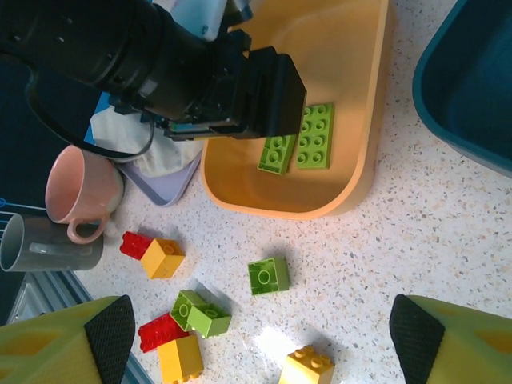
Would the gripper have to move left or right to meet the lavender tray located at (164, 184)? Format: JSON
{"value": "left"}
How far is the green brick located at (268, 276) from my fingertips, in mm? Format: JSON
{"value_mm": 217}
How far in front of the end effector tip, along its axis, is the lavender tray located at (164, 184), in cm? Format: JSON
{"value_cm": 33.0}
